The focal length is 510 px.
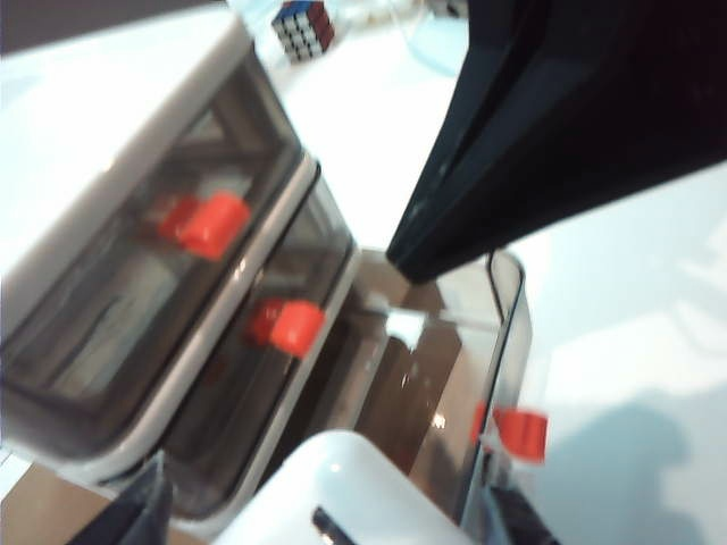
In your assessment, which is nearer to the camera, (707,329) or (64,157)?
(64,157)

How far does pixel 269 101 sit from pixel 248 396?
4.08 inches

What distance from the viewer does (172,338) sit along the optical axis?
153mm

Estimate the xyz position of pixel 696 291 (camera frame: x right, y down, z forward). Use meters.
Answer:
(0.195, 0.010, 0.312)

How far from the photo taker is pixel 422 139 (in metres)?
0.510

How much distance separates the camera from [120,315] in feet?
0.453

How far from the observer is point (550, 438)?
0.288 metres

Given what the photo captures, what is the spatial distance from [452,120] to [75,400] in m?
0.116

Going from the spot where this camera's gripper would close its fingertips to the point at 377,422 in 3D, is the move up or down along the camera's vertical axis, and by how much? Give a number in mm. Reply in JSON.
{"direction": "down", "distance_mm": 39}

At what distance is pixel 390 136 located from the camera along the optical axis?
533mm

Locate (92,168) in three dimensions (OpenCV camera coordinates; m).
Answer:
(-0.069, -0.026, 0.127)

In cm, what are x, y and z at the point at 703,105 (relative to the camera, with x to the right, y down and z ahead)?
(6.9, -3.5, 10.8)

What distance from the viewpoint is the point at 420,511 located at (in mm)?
94

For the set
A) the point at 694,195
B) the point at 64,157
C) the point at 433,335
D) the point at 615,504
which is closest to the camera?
the point at 64,157

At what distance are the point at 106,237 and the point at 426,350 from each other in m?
0.202

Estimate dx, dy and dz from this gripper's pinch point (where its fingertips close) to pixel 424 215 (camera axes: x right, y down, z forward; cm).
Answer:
(2.1, -5.2, 2.8)

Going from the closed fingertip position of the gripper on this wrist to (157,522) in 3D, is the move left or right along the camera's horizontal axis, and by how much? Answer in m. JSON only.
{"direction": "left", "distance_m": 0.028}

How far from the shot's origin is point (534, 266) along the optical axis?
0.366 m

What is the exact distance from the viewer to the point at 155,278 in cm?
14.6

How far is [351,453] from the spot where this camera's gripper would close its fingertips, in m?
0.007

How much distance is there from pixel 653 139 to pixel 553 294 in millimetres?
242

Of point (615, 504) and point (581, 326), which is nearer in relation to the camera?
point (615, 504)

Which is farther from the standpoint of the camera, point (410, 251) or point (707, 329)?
point (707, 329)

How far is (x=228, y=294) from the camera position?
16.6 centimetres

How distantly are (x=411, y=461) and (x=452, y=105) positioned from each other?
233mm

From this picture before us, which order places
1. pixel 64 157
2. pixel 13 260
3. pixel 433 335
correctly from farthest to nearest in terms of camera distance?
pixel 433 335
pixel 64 157
pixel 13 260
